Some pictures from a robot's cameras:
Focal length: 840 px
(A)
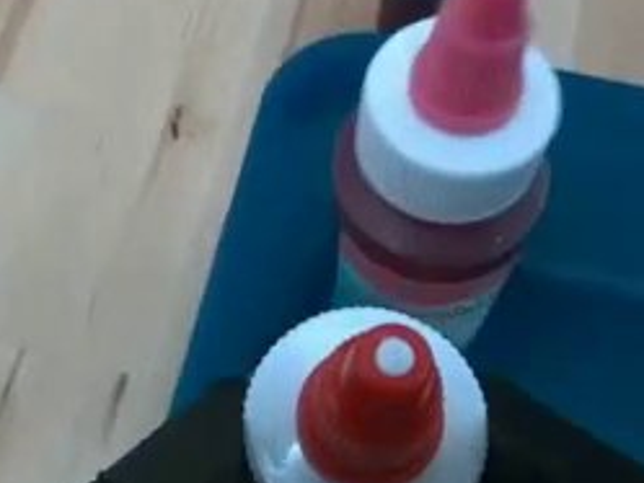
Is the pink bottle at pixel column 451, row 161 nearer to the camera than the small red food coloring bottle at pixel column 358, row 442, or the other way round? small red food coloring bottle
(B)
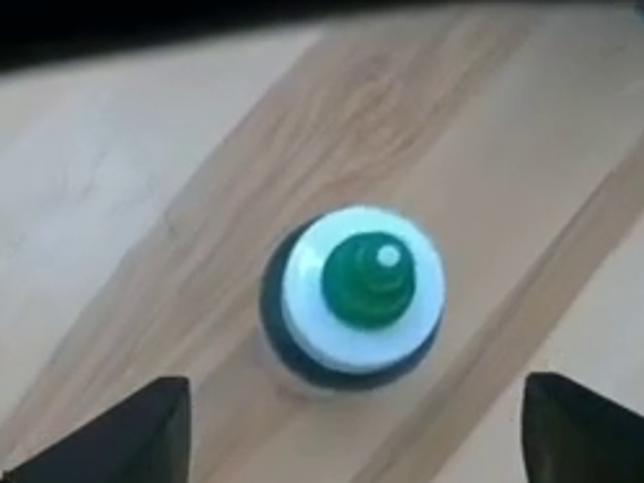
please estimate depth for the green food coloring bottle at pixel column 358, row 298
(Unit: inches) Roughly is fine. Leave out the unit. 5
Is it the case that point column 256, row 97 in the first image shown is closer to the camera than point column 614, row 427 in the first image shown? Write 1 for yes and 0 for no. 0
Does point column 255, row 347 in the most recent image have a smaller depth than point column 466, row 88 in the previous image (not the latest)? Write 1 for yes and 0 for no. 0
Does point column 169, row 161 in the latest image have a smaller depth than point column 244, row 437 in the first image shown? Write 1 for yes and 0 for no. 0
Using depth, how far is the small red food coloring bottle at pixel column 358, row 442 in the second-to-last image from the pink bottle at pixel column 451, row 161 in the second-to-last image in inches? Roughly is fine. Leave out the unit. 2
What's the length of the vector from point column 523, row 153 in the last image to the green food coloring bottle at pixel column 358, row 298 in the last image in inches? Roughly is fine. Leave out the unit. 5
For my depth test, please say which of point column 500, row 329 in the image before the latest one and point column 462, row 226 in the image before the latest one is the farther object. point column 500, row 329 in the image before the latest one
